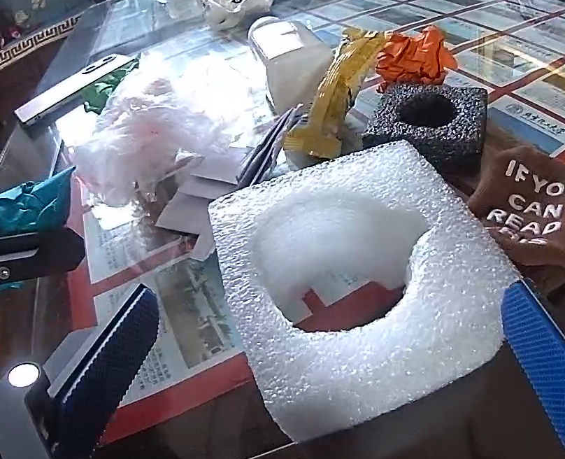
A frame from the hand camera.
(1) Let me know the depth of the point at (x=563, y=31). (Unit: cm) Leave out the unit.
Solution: 33.9
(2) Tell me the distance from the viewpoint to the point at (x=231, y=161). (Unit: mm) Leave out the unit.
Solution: 282
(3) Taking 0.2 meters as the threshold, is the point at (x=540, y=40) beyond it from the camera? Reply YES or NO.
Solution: YES
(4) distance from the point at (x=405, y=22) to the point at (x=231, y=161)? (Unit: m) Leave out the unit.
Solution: 0.281
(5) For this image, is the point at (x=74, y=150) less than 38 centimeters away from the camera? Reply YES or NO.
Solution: YES
